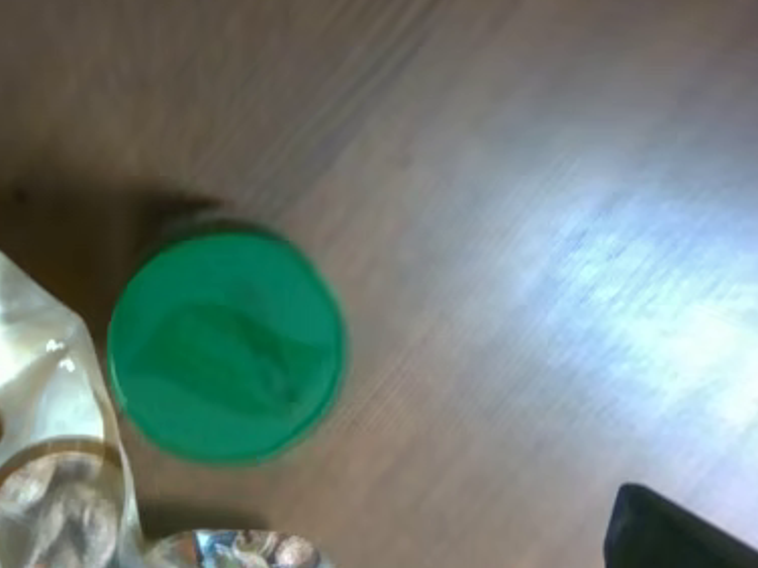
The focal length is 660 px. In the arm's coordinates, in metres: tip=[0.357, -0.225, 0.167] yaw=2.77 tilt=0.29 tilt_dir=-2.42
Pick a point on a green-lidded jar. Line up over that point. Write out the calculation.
Green-lidded jar: at (229, 332)
Spot straight below the gripper: (241, 351)
Offset right in the picture ≈ -0.003 m
Offset up in the picture ≈ 0.005 m
Picture right, in the arm's axes = (cos(yaw), sin(yaw)) = (cos(2.77), sin(2.77)) = (-0.932, 0.363)
Picture up, in the arm's axes = (-sin(yaw), cos(yaw)) = (-0.363, -0.932)
Move = offset right × picture right + offset up × picture up = -0.003 × (-0.932, 0.363) + 0.005 × (-0.363, -0.932) = (0.001, -0.006) m
Goal = tip + move = (0.357, -0.225) + (0.001, -0.006) = (0.358, -0.231) m
Distance to move = √(0.001² + (-0.006)²) = 0.006 m
Lined up before the move (within 0.02 m)? 0.006 < 0.02, so yes
